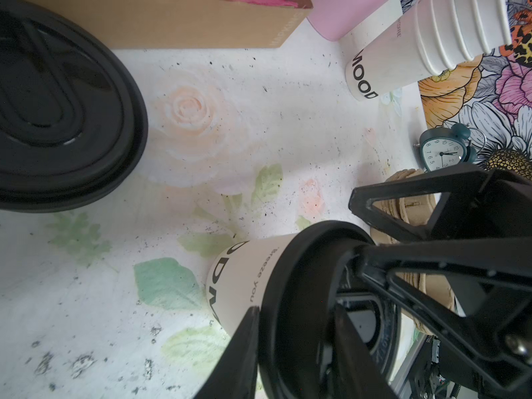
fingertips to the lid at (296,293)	10 mm.
